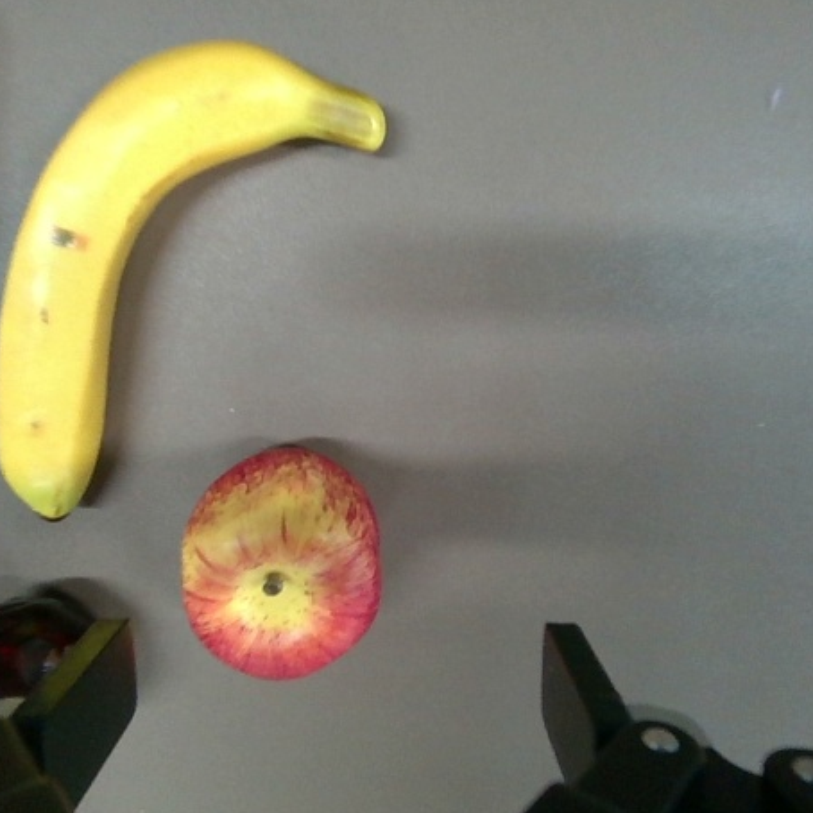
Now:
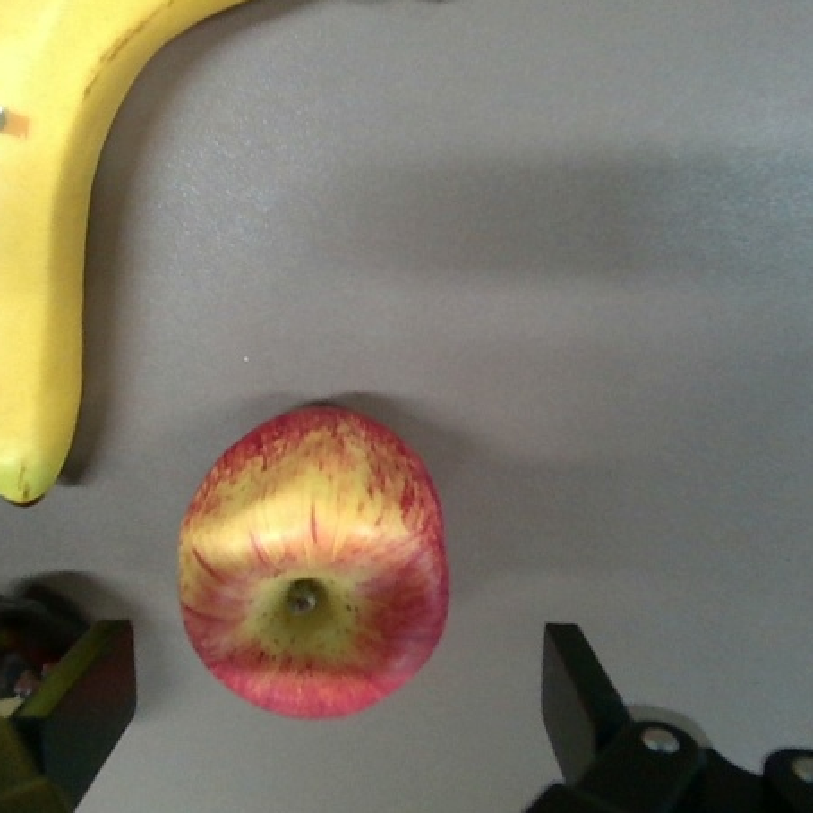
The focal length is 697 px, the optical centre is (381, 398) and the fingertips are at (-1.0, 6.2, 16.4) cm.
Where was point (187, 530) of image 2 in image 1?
[189, 536]
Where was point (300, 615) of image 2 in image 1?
[271, 598]
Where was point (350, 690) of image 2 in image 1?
[306, 655]
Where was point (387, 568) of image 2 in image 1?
[335, 563]
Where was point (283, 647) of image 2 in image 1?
[258, 622]
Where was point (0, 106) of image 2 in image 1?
[69, 229]
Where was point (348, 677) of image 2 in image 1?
[305, 645]
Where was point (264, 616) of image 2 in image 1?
[245, 599]
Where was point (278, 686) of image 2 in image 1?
[253, 652]
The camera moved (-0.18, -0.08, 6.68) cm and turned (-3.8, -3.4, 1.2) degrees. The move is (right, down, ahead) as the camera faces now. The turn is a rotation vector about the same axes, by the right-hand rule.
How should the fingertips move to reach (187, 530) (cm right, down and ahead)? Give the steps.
In image 1: (189, 536)
Lens distortion: small
Without the rotation = (189, 536) rotated by (3.8, 3.4, -1.2) degrees = (237, 490)
Shift in x = 237 − 187 = 50 px
Pixels from centre = 237 − 381 = -144 px
Depth = (focal length × move right − pixels from centre × move ahead) ÷ shift = (697 × (-0.18) − (-144) × 6.68) ÷ 50 = (-125.46 − (-961.92)) ÷ 50 = 836.46 ÷ 50 = 16.7 cm
Right of the camera = (x − centre x) × depth ÷ focal length = (187 − 381) × 16.7 ÷ 697 = -4.6 cm
Down from the camera = (y − centre y) × depth ÷ focal length = (530 − 398) × 16.7 ÷ 697 = 3.2 cm
From the fingertips = (right, down, depth) − fingertips = (-4.6, 3.2, 16.7) − (-1.0, 6.2, 16.4) = (-3.6, -3.0, 0.3) cm
Between the fingers? no
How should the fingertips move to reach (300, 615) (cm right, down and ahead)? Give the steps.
In image 1: (271, 598)
Lens distortion: small
Without the rotation = (271, 598) rotated by (3.8, 3.4, -1.2) degrees = (318, 549)
Shift in y = 549 − 615 = -66 px
Pixels from centre = 549 − 398 = 151 px
Depth = (focal length × move down − pixels from centre × move ahead) ÷ shift = (697 × (-0.08) − 151 × 6.68) ÷ (-66) = (-55.76 − 1008.68) ÷ (-66) = -1064.44 ÷ (-66) = 16.1 cm
Right of the camera = (x − centre x) × depth ÷ focal length = (300 − 381) × 16.1 ÷ 697 = -1.9 cm
Down from the camera = (y − centre y) × depth ÷ focal length = (615 − 398) × 16.1 ÷ 697 = 5.0 cm
From the fingertips = (right, down, depth) − fingertips = (-1.9, 5.0, 16.1) − (-1.0, 6.2, 16.4) = (-0.9, -1.2, -0.3) cm
Between the fingers? maybe
